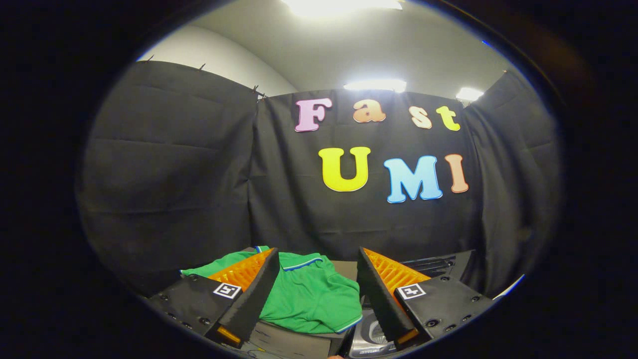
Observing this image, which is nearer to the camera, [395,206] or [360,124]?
[395,206]

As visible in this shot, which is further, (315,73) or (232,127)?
(315,73)

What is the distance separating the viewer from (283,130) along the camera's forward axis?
1.06 meters

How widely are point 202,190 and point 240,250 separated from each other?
477 millimetres

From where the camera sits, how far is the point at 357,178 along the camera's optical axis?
100.5cm

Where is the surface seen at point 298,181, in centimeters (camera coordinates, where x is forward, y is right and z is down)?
(101.6, -15.2, -3.5)

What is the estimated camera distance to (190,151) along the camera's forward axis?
597 millimetres

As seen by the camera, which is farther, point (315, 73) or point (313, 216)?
point (315, 73)

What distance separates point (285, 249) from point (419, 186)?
0.98 meters

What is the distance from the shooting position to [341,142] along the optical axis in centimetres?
105.7

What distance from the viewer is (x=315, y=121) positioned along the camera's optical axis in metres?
1.09

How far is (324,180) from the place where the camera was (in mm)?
1029

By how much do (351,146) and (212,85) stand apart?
1.08 meters

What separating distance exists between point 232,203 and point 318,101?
40.80 inches

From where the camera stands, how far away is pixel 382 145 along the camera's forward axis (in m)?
1.00

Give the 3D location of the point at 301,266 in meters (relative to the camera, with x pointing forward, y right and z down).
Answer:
(0.364, -0.054, 0.232)

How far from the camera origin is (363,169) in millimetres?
1009

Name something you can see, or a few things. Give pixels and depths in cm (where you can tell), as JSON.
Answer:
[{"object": "black cloth wall", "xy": [174, 174]}, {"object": "green shirt", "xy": [308, 296], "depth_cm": 24.9}]
